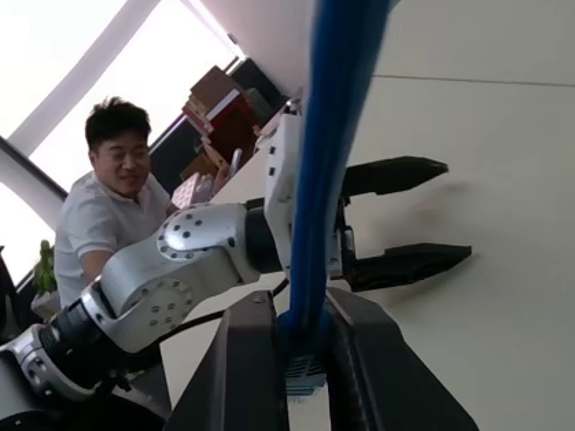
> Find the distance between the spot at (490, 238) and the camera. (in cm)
The spot at (490, 238) sits about 33.6 cm away.
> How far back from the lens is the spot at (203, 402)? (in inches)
Depth: 2.6 in.
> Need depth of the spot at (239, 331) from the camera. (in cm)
About 7.6 cm from the camera.
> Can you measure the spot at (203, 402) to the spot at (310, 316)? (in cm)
Around 2.3 cm, point to point.
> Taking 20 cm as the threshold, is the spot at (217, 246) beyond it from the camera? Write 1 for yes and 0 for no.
1
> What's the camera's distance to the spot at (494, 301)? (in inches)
11.9 in from the camera.
